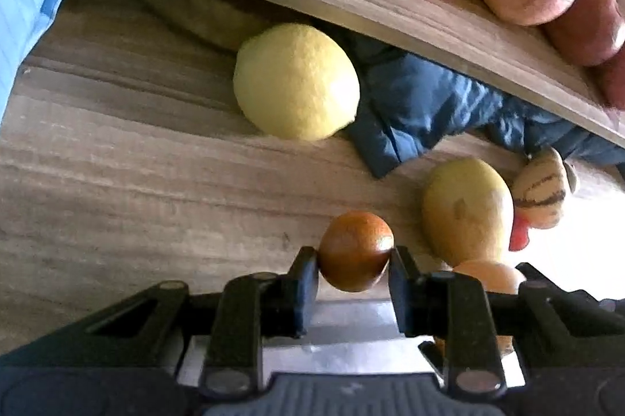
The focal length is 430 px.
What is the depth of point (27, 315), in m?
0.125
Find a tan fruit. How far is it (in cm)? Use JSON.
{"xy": [465, 198], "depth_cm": 21.7}
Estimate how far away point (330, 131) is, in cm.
20.3
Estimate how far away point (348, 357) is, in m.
0.190
